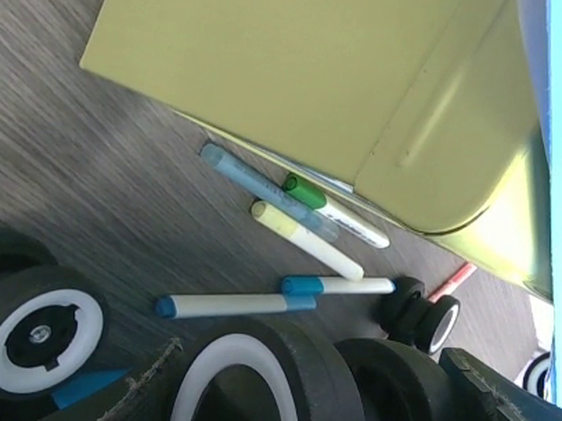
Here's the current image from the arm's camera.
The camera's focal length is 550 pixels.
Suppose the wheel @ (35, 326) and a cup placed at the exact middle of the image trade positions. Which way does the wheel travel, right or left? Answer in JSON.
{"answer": "right"}
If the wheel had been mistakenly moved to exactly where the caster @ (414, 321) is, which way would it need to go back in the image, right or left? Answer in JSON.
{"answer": "left"}
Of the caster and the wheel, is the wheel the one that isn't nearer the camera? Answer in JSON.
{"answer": "no"}
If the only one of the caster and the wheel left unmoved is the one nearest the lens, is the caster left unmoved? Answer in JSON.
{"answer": "no"}
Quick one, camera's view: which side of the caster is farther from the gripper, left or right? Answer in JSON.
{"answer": "right"}
